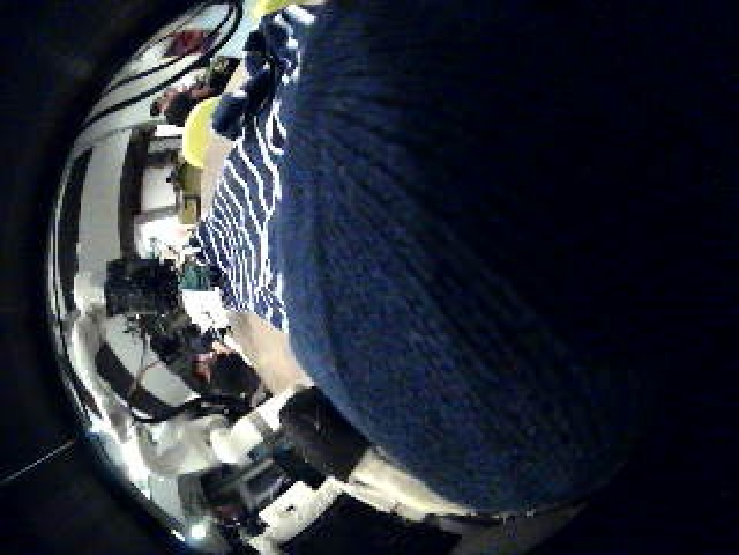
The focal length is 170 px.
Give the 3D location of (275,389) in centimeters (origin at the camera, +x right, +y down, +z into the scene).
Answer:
(-21.6, 28.5, 34.7)

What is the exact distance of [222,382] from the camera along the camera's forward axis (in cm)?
113.1

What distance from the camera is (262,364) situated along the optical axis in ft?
1.11

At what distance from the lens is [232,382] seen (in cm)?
117.2

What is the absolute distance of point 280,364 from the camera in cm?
25.2

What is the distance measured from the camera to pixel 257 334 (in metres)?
0.28

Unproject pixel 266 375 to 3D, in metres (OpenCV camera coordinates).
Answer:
(-0.238, 0.250, 0.352)

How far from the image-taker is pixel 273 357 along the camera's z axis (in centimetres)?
26.4

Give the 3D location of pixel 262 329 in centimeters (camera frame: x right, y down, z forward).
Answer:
(-16.8, 9.3, 25.4)

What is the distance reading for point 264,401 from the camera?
114.4cm

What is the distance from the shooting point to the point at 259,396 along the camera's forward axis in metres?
1.14

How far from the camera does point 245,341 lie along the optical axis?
36.7 centimetres
